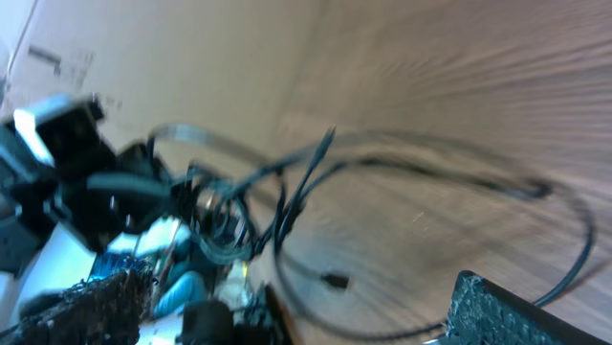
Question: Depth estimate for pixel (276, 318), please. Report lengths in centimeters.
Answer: 54.2

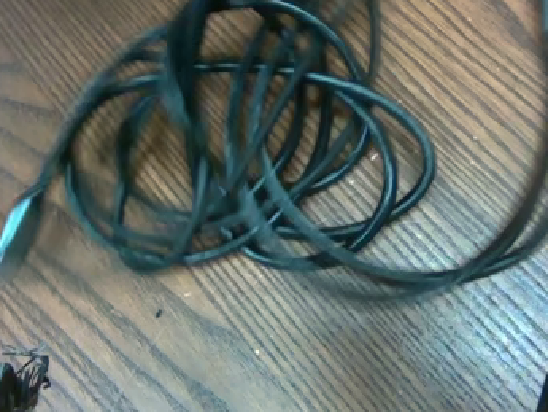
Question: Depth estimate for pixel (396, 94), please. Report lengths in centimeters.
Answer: 19.1

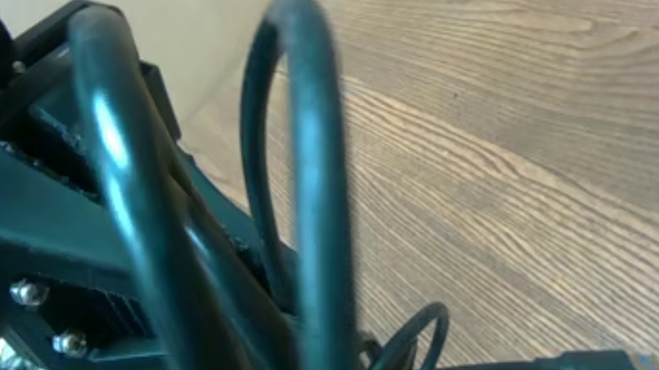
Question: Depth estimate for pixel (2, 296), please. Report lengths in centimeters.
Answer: 12.9

